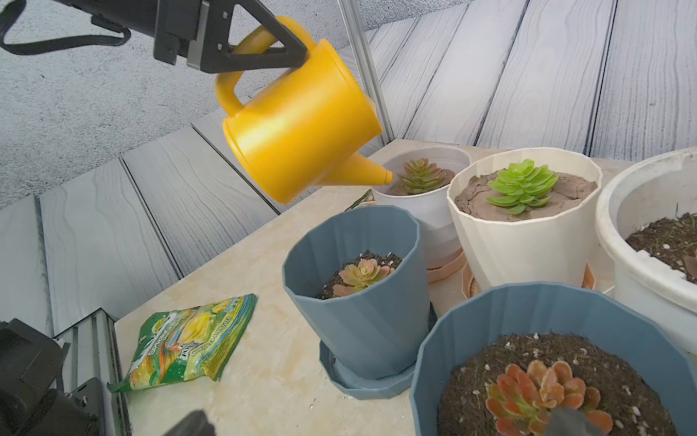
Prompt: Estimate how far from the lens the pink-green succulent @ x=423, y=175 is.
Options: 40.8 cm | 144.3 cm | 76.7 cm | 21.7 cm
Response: 40.8 cm

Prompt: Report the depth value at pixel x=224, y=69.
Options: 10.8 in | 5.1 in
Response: 10.8 in

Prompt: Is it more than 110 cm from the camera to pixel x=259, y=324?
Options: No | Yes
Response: No

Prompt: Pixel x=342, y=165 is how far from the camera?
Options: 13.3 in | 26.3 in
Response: 13.3 in

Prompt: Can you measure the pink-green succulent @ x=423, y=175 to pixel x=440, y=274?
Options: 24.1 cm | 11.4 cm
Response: 11.4 cm

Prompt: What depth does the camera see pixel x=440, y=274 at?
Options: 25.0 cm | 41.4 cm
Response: 41.4 cm

